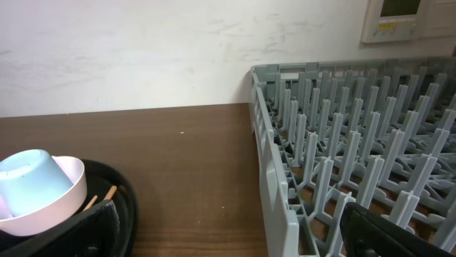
Projected onto the approach axis, the distance from the fingertips to the cup seen at (30, 180) comes to 0.154 m.
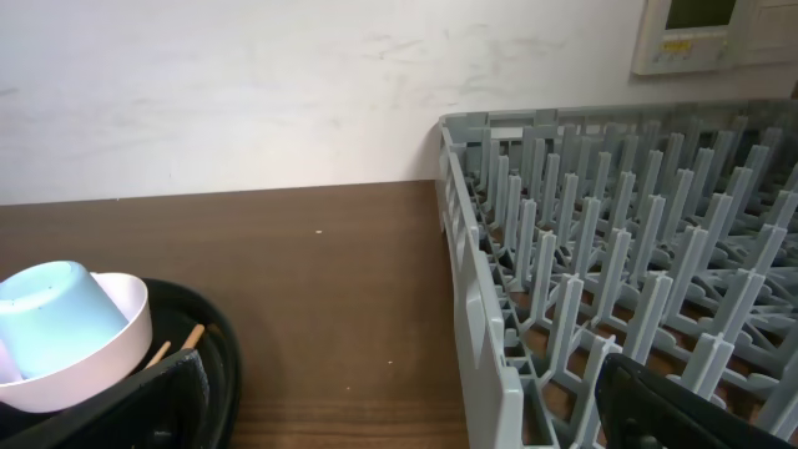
Projected onto the approach axis, the distance from the fingertips to the cup seen at (51, 317) comes to 0.154 m.
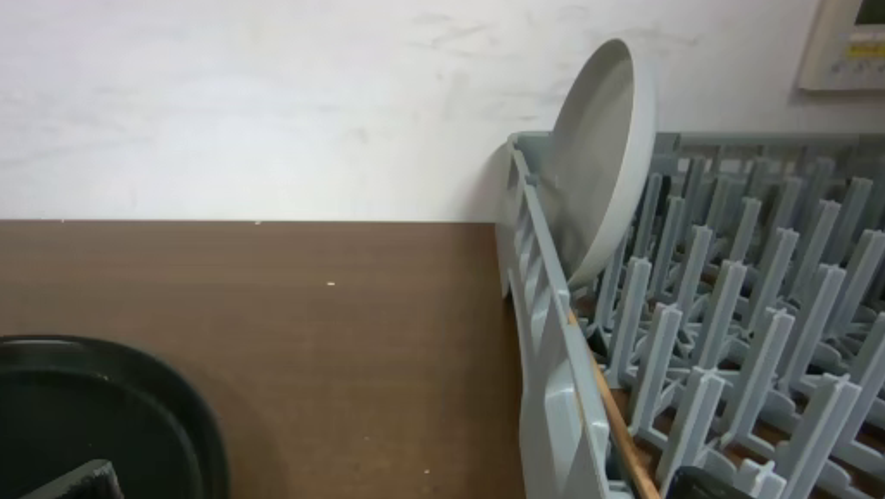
Projected onto the approach axis, the distance from the fingertips to the grey rack seen at (558, 442) comes to 0.125 m.
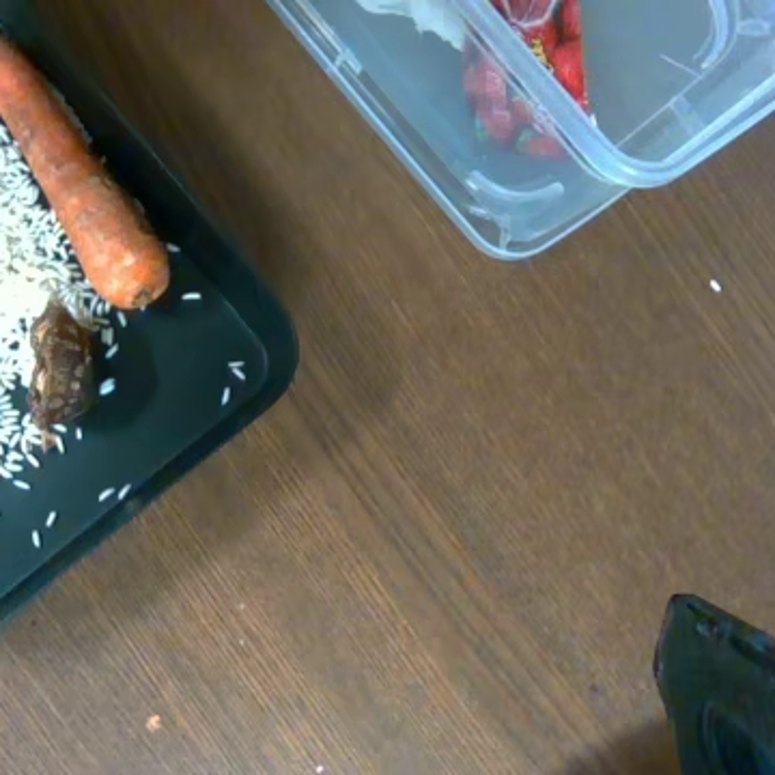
Projected onto the approach axis, the distance from the fingertips to the shallow black tray seen at (199, 410) comes to 0.176 m.
